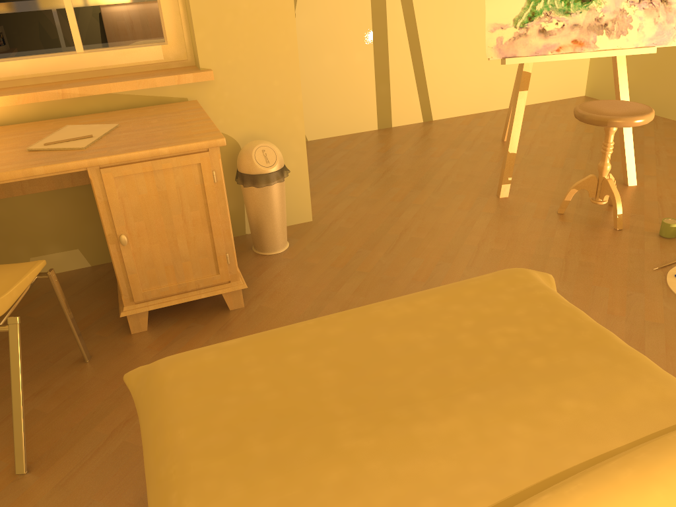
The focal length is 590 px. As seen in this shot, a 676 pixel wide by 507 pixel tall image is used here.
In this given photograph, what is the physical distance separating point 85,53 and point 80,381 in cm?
142

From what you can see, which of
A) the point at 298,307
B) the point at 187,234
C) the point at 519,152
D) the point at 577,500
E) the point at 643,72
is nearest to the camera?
the point at 577,500

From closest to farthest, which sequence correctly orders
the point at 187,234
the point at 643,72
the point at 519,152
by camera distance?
the point at 187,234 → the point at 519,152 → the point at 643,72

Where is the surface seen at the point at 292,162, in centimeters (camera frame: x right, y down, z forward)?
(-23, -46, 296)

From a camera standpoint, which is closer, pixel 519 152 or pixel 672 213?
pixel 672 213

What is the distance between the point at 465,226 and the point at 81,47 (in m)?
1.96

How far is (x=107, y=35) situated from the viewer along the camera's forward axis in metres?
2.57

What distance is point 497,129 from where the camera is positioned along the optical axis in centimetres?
443

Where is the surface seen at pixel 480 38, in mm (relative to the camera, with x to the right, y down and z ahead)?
(1118, -1681, 4579)

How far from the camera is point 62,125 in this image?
2350 mm

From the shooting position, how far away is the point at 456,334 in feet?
4.79

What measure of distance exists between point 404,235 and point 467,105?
90.6 inches

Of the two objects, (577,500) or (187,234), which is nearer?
(577,500)

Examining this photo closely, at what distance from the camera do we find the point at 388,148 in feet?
13.7

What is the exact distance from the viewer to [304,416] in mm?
1235

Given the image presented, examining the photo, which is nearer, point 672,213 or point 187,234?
point 187,234

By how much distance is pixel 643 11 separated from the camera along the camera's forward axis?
2.99 metres

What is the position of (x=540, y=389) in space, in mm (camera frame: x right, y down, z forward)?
(439, 293, 1266)

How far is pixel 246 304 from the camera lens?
2438mm

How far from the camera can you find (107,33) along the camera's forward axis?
256 centimetres

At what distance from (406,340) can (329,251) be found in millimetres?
1398

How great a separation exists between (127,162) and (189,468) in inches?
48.3

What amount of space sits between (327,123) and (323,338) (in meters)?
3.19
